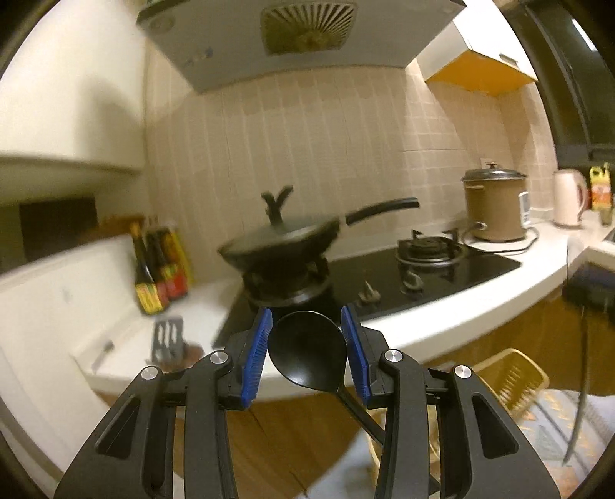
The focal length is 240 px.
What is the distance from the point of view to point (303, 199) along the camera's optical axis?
0.84 meters

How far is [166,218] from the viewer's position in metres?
0.81

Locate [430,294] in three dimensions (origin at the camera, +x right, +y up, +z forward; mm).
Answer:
(246, -81, 421)

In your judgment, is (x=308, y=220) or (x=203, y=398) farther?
(x=308, y=220)

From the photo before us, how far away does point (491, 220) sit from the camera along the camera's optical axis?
0.61 metres

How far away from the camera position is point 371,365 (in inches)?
2.92

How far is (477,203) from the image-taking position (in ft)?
2.11

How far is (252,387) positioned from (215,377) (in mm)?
14

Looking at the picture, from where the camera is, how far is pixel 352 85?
2.484ft

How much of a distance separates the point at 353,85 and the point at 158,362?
1062 mm

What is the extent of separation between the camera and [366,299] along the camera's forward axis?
1.440ft

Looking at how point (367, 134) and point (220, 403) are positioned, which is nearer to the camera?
point (220, 403)

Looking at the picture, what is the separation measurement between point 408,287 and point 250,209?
2.014 ft

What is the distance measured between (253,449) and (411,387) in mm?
505

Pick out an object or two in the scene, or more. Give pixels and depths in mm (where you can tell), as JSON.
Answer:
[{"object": "yellow slotted utensil basket", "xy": [513, 378]}, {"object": "range hood", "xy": [304, 42]}, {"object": "white kettle", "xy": [569, 198]}, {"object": "lidded wok", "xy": [285, 242], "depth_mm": 456}, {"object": "white counter", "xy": [442, 326], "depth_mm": 317}, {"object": "black ladle", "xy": [308, 351], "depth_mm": 103}]

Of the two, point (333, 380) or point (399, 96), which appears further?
point (399, 96)

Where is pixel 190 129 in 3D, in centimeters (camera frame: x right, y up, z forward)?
(-45.8, 49.0, 75.0)

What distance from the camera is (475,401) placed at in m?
0.05
